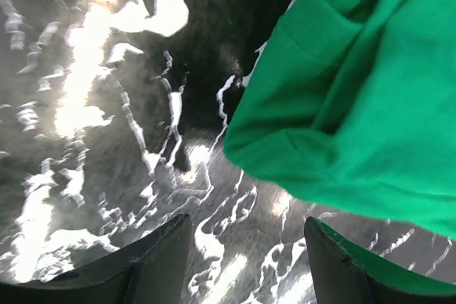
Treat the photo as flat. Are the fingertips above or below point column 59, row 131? Below
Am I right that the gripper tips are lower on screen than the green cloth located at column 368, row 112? Yes
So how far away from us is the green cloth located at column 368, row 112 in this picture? ~133mm
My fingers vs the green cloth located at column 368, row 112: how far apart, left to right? Right by 53mm
